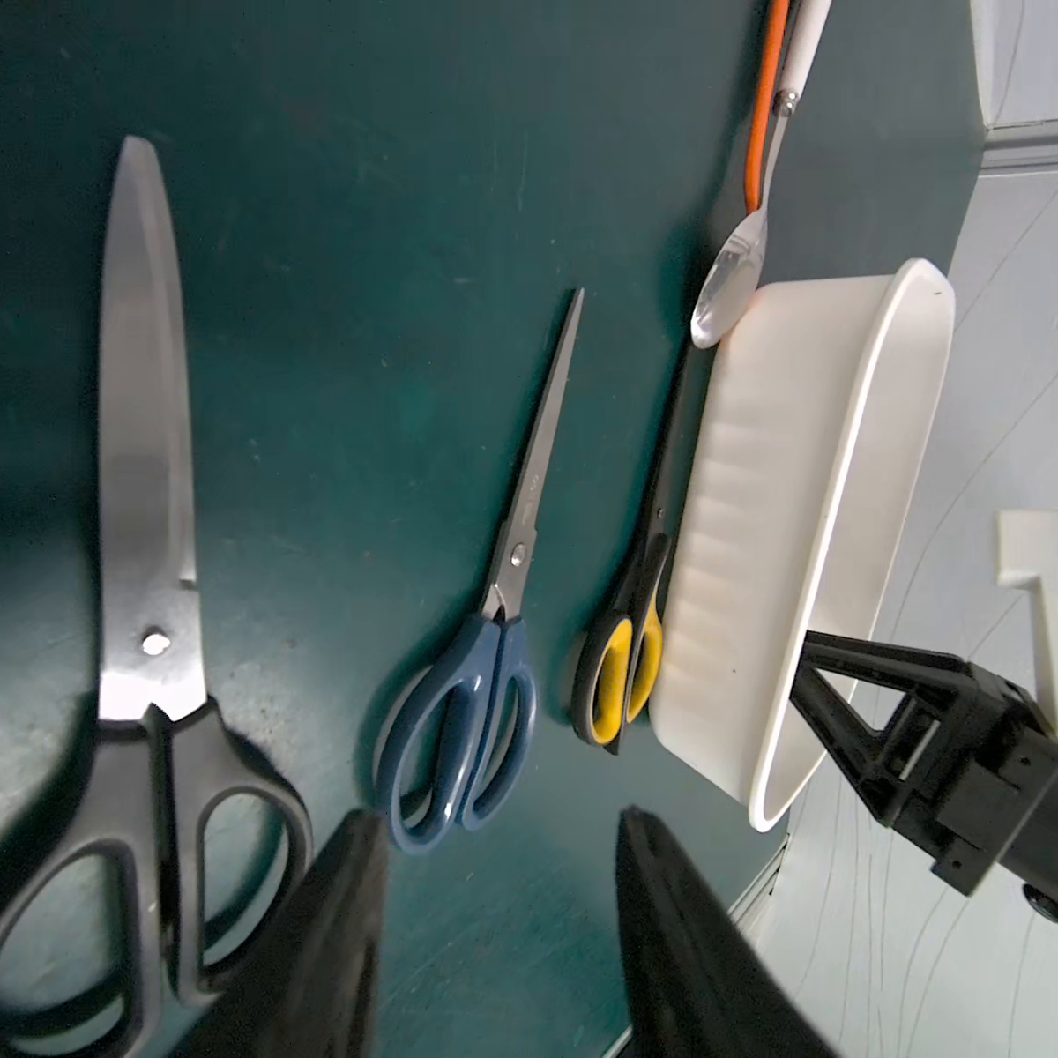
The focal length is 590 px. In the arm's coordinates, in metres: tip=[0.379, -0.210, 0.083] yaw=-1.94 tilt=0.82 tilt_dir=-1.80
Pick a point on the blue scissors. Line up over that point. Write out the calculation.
Blue scissors: at (481, 663)
Going straight down, the gripper lands at: (287, 662)
Gap right in the picture ~ 0.054 m
Gap up in the picture ~ -0.022 m
Picture right, in the arm's axes = (cos(yaw), sin(yaw)) = (cos(-1.94), sin(-1.94)) = (-0.361, -0.933)
Picture up, in the arm's axes = (-sin(yaw), cos(yaw)) = (0.933, -0.361)
Move = gap right * picture right + gap up * picture up = 0.054 * (-0.361, -0.933) + (-0.022) * (0.933, -0.361) = (-0.040, -0.042) m
Goal = tip + move = (0.379, -0.210) + (-0.040, -0.042) = (0.339, -0.252) m
Length of the move = sqrt((-0.040)**2 + (-0.042)**2) = 0.058 m
Lined up to begin with (within 0.02 m)? 0.058 >= 0.02, so no
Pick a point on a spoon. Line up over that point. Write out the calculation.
Spoon: at (734, 277)
Going straight down, the gripper lands at: (287, 662)
Gap right in the picture ~ 0.193 m
Gap up in the picture ~ 0.079 m
Picture right, in the arm's axes = (cos(yaw), sin(yaw)) = (cos(-1.94), sin(-1.94)) = (-0.361, -0.933)
Picture up, in the arm's axes = (-sin(yaw), cos(yaw)) = (0.933, -0.361)
Move = gap right * picture right + gap up * picture up = 0.193 * (-0.361, -0.933) + 0.079 * (0.933, -0.361) = (0.004, -0.209) m
Goal = tip + move = (0.379, -0.210) + (0.004, -0.209) = (0.383, -0.419) m
Length of the move = sqrt(0.004**2 + (-0.209)**2) = 0.209 m
Lined up to begin with (within 0.02 m)? 0.209 >= 0.02, so no
